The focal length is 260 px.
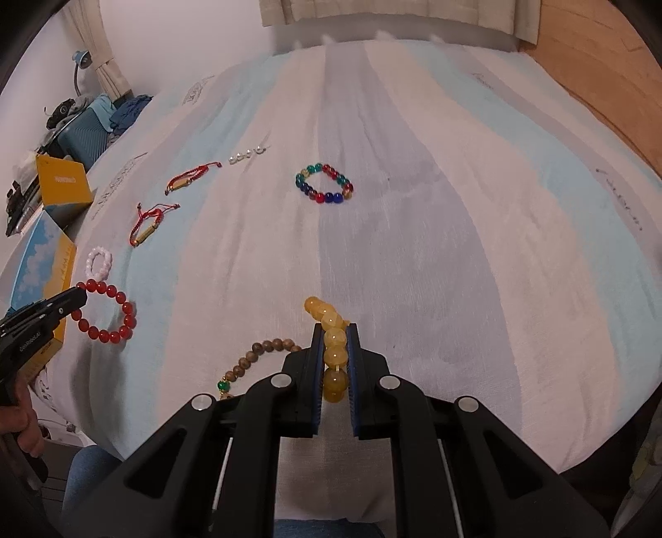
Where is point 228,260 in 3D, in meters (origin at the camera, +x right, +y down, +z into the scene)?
(-0.106, -0.009, 0.229)

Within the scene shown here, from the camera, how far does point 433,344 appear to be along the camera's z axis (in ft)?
0.556

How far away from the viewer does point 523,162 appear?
0.270 m

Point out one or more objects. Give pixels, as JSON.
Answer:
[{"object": "yellow bead bracelet", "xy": [333, 352]}]

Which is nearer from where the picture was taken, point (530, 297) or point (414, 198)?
point (530, 297)

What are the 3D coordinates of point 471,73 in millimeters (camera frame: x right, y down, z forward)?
(446, -656, 571)

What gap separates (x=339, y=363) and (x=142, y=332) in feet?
0.727

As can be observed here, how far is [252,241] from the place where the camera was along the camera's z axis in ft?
0.782

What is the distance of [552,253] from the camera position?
192 mm

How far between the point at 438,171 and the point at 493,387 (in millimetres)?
234

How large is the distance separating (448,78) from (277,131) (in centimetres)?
53.7

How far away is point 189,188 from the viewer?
312mm

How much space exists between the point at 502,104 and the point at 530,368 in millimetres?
576

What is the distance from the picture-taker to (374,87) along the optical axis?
476 mm

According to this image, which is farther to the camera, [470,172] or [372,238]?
[470,172]

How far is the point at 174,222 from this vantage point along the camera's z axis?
27.5 centimetres

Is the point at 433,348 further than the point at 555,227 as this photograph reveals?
No

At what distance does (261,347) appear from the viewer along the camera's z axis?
17.9 centimetres
